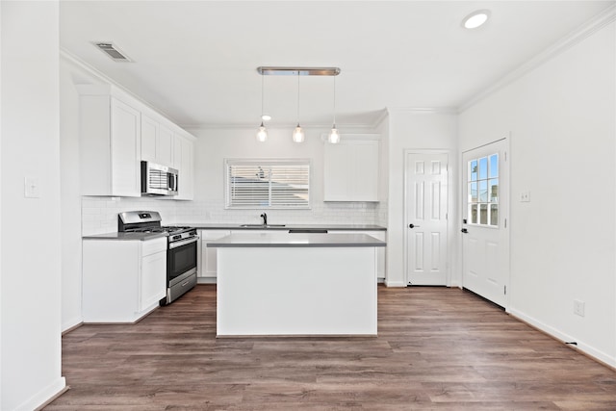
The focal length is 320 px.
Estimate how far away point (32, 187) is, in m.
1.82
